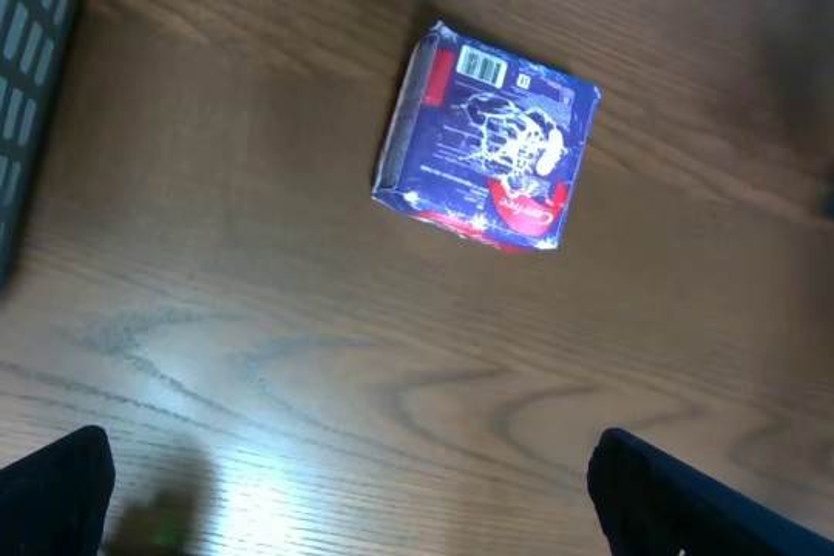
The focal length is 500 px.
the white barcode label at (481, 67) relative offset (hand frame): 0.086 m to the right / 0.053 m up / 0.284 m forward
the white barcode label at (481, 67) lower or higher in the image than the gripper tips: higher
